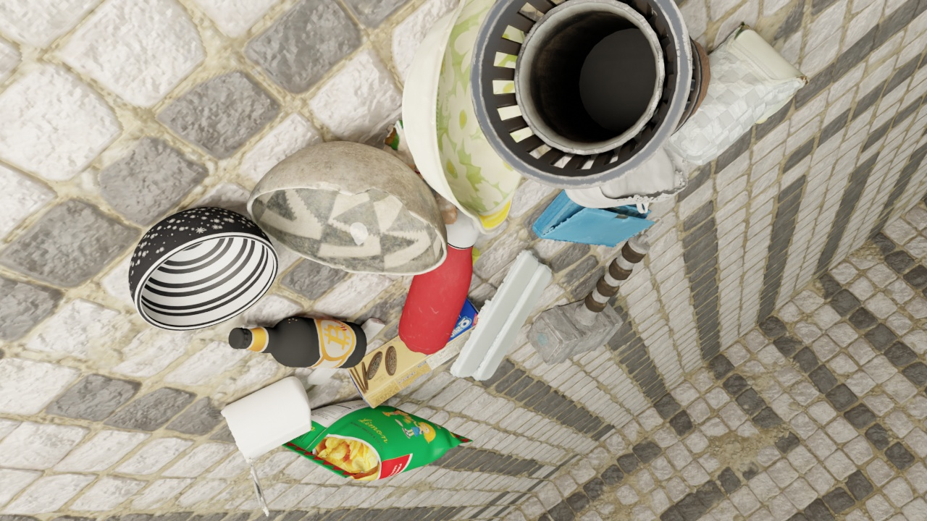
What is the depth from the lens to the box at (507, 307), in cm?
99.1
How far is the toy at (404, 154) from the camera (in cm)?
64.0
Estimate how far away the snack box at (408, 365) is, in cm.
97.9
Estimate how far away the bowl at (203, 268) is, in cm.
57.4
